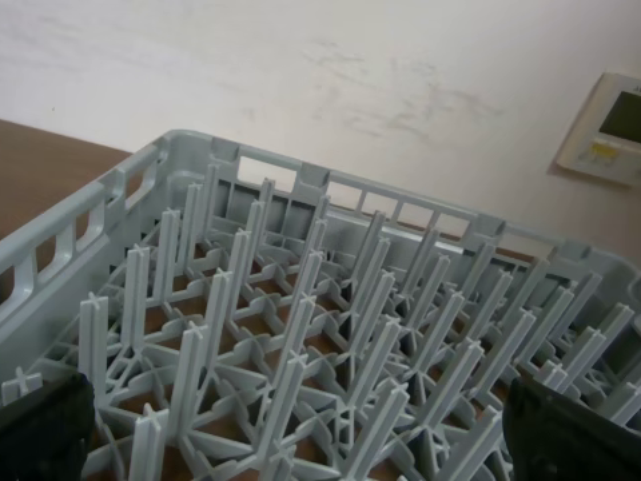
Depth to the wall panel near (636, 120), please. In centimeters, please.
roughly 56.3 cm
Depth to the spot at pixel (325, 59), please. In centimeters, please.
roughly 54.4 cm
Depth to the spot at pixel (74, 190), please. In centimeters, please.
roughly 46.3 cm
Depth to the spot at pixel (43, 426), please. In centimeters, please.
roughly 7.4 cm
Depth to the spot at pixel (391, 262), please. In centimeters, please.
roughly 45.2 cm
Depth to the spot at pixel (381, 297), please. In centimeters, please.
roughly 32.7 cm
